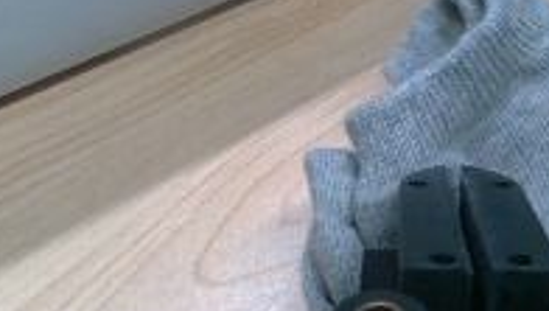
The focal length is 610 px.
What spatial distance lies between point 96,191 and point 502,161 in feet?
0.29

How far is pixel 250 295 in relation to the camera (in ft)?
0.40

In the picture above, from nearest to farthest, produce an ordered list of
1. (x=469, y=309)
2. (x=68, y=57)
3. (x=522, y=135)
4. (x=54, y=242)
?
(x=469, y=309)
(x=522, y=135)
(x=54, y=242)
(x=68, y=57)

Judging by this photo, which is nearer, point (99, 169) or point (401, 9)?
point (99, 169)

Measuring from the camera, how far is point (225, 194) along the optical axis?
14.0 centimetres

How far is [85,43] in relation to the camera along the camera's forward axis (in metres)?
0.16

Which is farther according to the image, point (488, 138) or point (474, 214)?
point (488, 138)

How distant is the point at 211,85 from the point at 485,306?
0.357 ft

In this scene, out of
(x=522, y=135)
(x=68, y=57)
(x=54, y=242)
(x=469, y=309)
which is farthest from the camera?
(x=68, y=57)

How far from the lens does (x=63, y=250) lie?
0.14 meters

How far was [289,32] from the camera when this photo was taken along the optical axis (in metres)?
0.17

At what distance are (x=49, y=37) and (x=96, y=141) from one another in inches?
1.06

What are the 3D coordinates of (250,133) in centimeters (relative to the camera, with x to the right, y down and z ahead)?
(-0.5, -0.5, 15.0)

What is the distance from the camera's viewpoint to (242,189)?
14.0 cm

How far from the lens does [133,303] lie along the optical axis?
126 mm

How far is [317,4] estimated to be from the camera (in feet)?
0.59

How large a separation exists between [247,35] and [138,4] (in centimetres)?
2.8

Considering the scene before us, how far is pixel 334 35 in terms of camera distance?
169 millimetres

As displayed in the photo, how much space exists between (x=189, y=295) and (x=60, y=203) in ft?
0.13

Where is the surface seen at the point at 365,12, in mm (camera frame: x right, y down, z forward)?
(26, -41, 174)

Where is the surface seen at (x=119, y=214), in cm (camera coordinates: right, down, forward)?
(-3.3, 1.3, 14.0)

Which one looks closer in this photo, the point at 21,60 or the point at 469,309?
the point at 469,309

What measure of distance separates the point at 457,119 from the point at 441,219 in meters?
0.03
